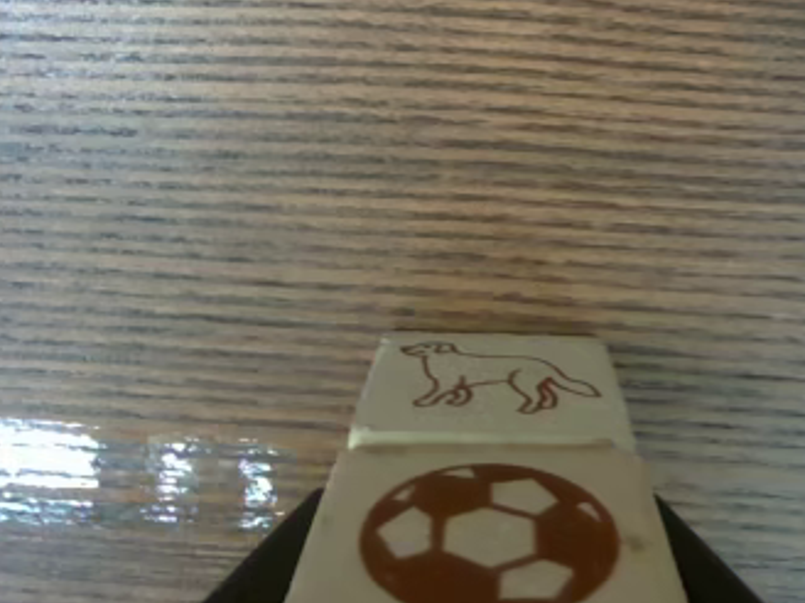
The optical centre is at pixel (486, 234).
Question: What is the camera-relative position of the red drawing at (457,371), in cm, with the axes x right, y down, z forward?
Answer: -0.4, 1.7, 10.3

